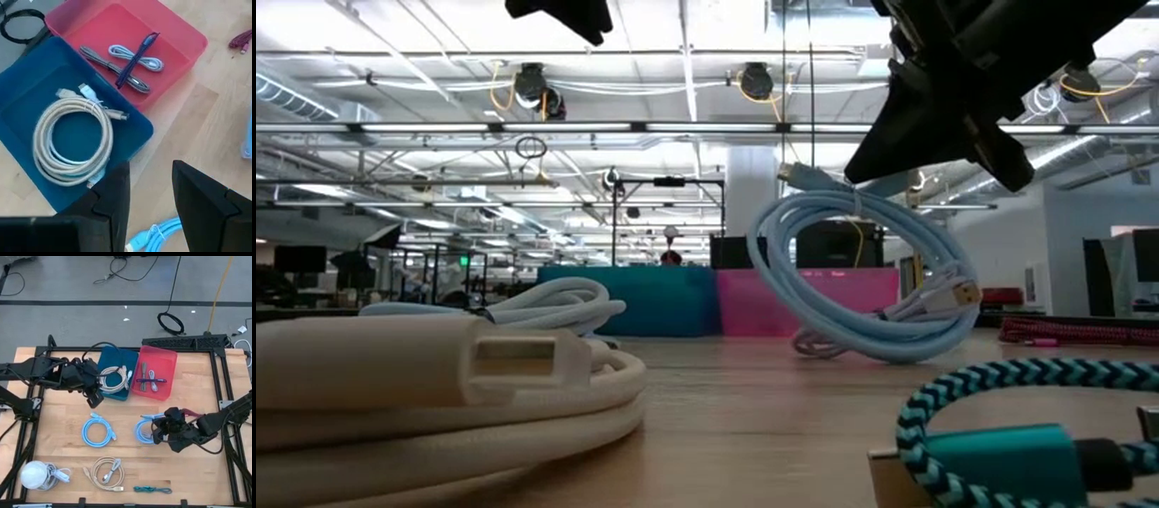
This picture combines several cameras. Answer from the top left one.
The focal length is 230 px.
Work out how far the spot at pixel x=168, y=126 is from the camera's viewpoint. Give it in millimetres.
Roughly 415 mm.
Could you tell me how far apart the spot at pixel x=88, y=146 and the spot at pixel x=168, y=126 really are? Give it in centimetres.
Roughly 14.8 cm.
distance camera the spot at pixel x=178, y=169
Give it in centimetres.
Roughly 9.4 cm.
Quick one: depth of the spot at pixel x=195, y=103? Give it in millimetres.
Roughly 429 mm.
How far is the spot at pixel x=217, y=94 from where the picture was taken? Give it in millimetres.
Roughly 435 mm.
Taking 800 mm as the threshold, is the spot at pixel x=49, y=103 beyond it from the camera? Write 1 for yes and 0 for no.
0
